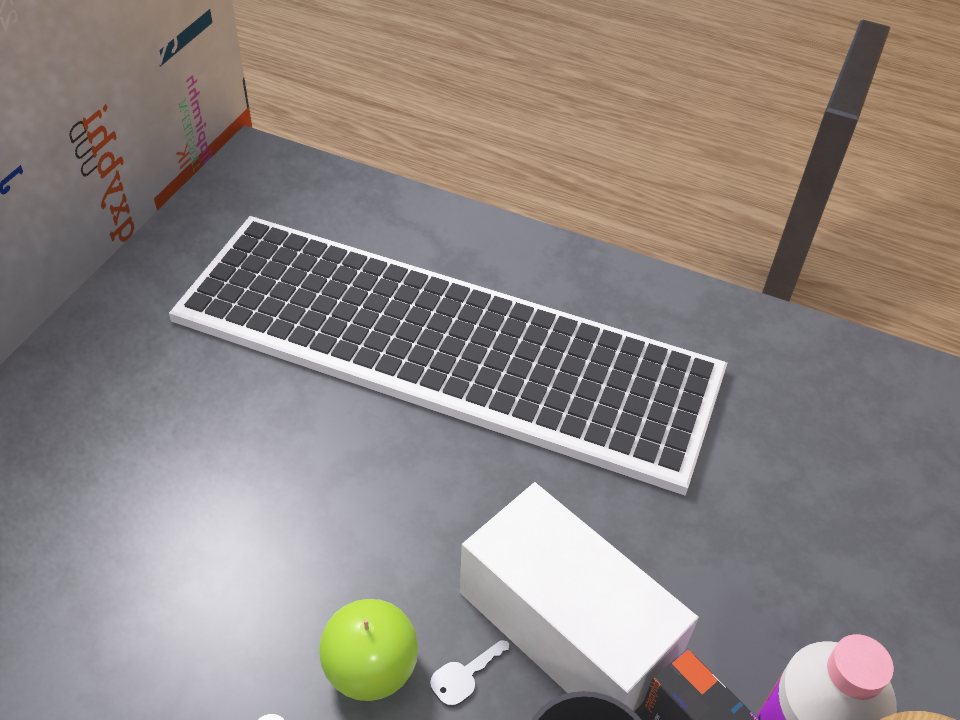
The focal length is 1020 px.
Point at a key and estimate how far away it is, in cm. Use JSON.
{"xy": [462, 676], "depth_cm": 64.9}
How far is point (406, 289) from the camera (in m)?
0.852
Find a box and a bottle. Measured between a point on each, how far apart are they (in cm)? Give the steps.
Box: pixel (572, 599), depth ≈ 61.9 cm
Bottle: pixel (834, 683), depth ≈ 53.3 cm
Offset in the image plane ≈ 13.1 cm
Depth offset = 61.9 - 53.3 = 8.6 cm
Total distance = √(offset in the image plane² + depth offset²) = √(13.1² + 8.6²) = 15.7 cm
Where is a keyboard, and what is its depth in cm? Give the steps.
Pixel: (461, 350)
Edges: (210, 263), (706, 429)
Size in pixels = √((706 - 210)² + (429 - 263)²) = 523 px
Real size ≈ 43.2 cm
Depth = focal length × real size / size in pixels = 1020 × 43.2 / 523 = 84.3 cm
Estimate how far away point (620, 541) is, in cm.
72.1
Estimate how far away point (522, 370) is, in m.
0.799
